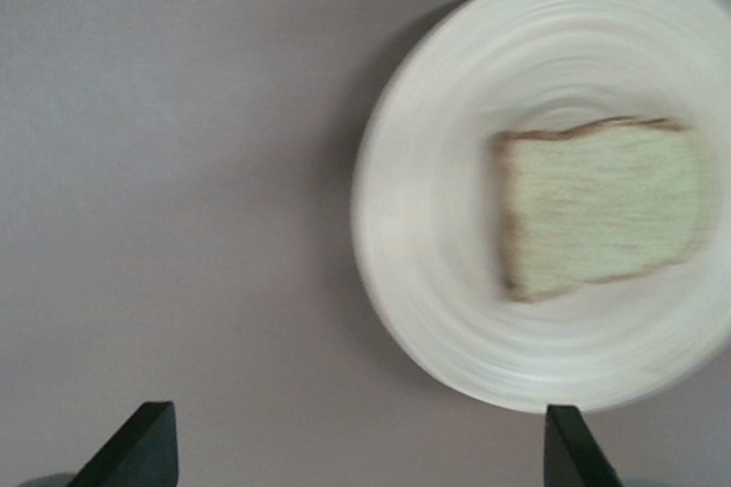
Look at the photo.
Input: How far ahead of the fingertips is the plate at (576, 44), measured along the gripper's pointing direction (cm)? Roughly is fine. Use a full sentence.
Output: The gripper's remaining advance to be level with the plate at (576, 44) is 25 centimetres.
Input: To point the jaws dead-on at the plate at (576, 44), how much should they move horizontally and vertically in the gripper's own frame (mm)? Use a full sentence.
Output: To line the gripper up with the plate at (576, 44) in its own frame, it should move 124 millimetres right and 145 millimetres up.
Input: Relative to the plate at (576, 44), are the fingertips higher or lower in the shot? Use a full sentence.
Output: In the shot, the fingertips appear lower than the plate at (576, 44).
